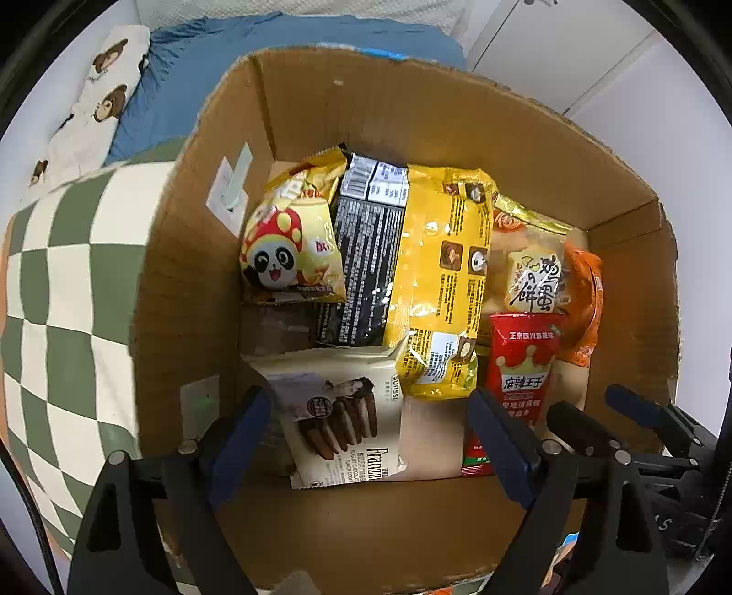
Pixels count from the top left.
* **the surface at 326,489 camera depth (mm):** 164
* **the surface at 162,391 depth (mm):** 90
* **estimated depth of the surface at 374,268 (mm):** 155
